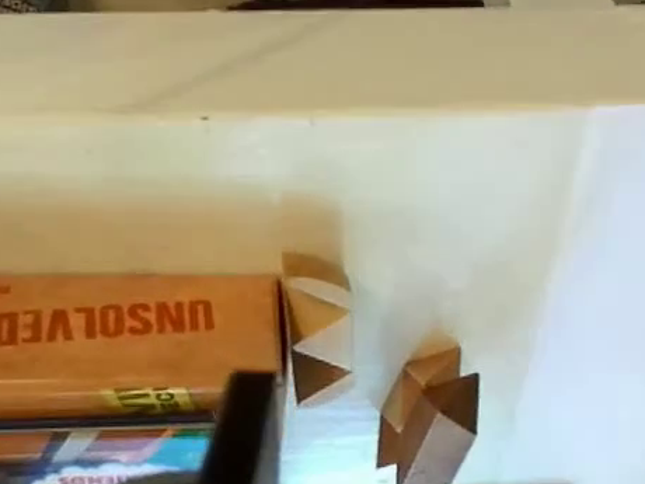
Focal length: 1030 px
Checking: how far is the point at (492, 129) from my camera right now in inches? In this image, the depth of the point at (492, 129) is roughly 13.7 in.
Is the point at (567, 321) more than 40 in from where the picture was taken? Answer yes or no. No
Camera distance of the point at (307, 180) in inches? Looking through the camera, the point at (307, 180) is about 14.0 in away.
